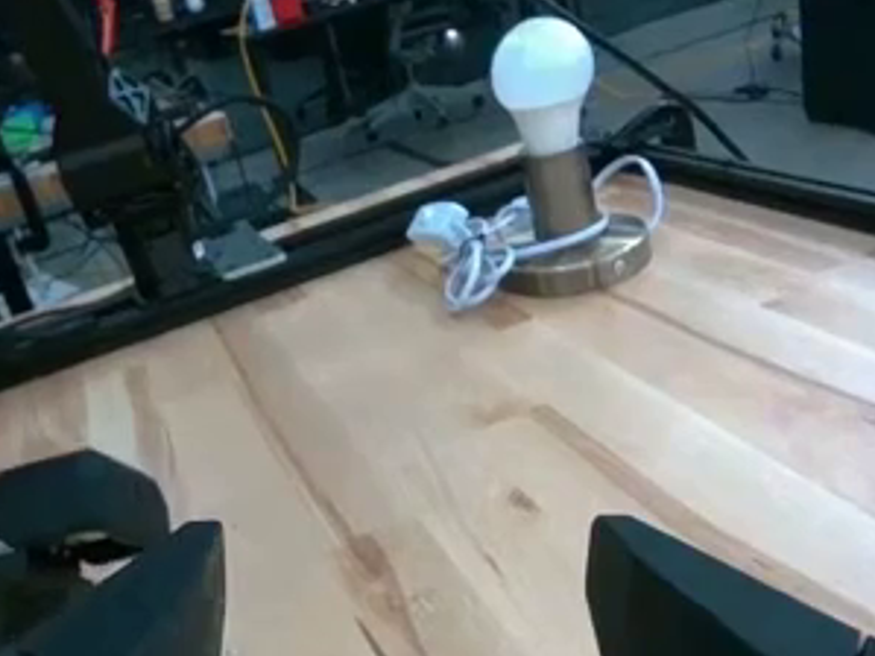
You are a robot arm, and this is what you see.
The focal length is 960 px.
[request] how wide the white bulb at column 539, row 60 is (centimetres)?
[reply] 5.4 cm
